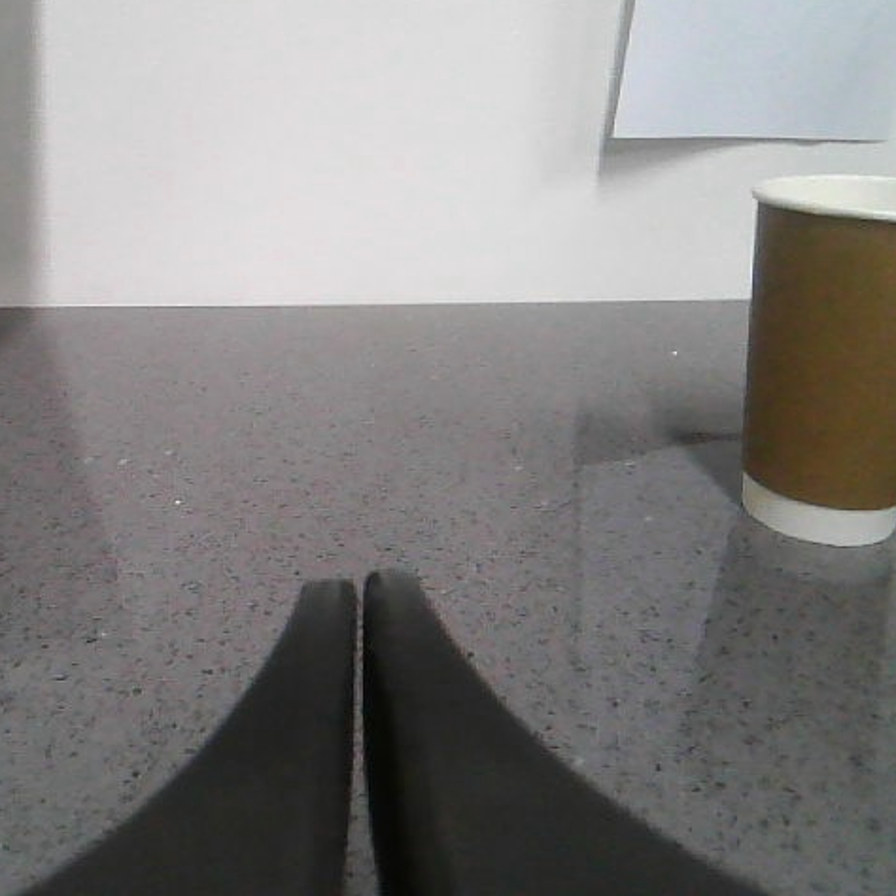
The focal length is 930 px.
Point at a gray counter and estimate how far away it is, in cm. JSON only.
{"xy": [244, 464], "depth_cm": 40.6}
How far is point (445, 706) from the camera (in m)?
0.084
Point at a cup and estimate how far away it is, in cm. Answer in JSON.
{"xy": [857, 358], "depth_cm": 33.1}
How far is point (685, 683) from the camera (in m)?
0.274
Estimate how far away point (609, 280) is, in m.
0.681
